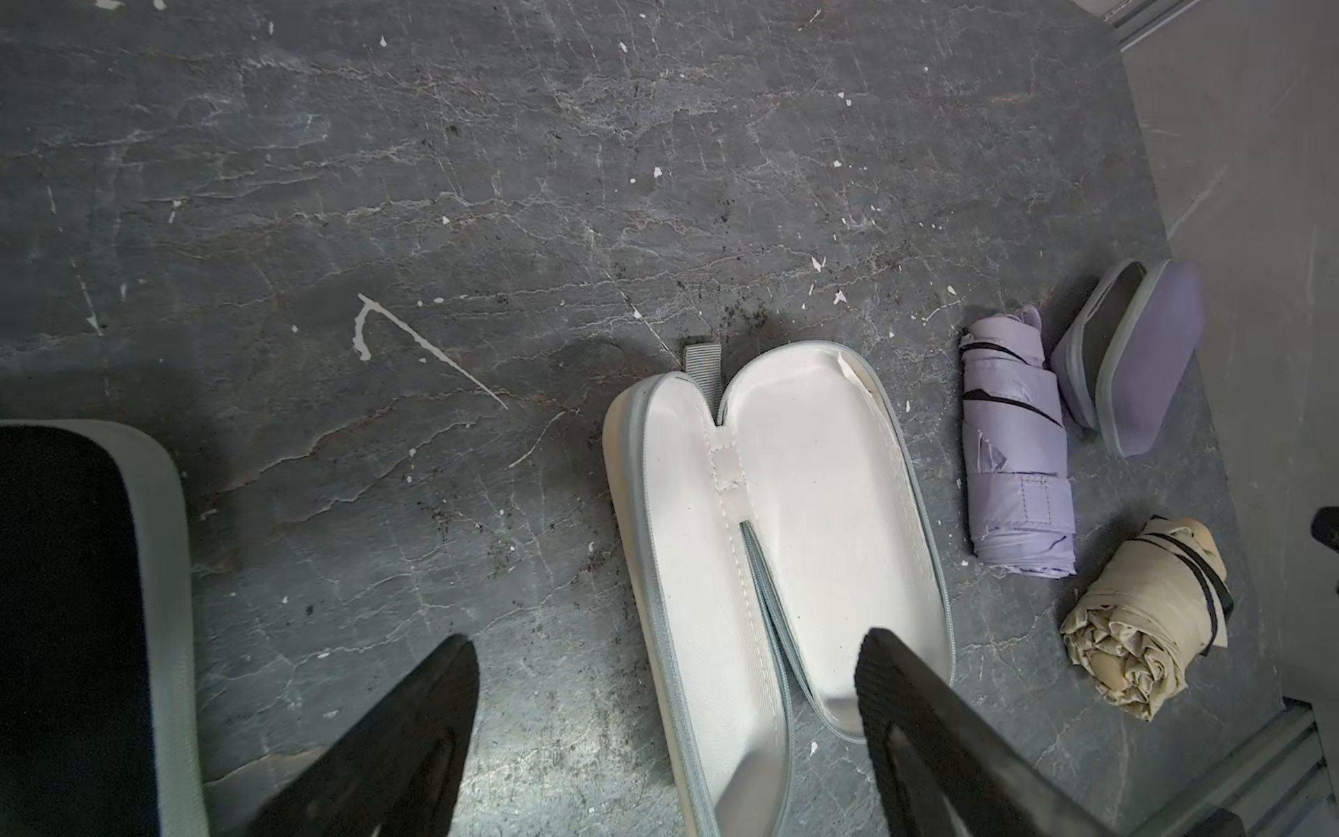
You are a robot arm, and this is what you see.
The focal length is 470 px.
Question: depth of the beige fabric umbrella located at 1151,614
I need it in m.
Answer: Looks like 0.307m.

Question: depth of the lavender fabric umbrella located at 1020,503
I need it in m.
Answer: Looks like 0.283m.

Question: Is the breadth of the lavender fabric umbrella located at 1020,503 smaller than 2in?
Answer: No

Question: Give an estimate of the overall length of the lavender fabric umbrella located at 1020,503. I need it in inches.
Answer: around 6.3in

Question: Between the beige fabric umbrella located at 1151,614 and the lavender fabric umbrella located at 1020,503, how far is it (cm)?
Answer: They're about 12.9cm apart.

